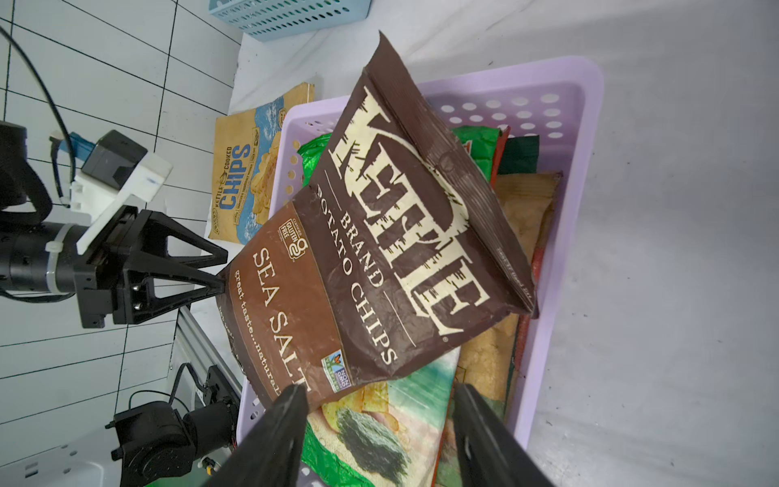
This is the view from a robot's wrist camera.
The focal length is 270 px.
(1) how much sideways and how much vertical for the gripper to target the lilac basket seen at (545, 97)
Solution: 9.1 cm to the right and 8.8 cm up, then it's aligned.
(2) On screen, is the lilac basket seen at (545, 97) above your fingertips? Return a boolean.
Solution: True.
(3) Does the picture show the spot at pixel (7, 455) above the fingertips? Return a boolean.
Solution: False.
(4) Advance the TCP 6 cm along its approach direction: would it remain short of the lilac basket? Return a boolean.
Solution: True
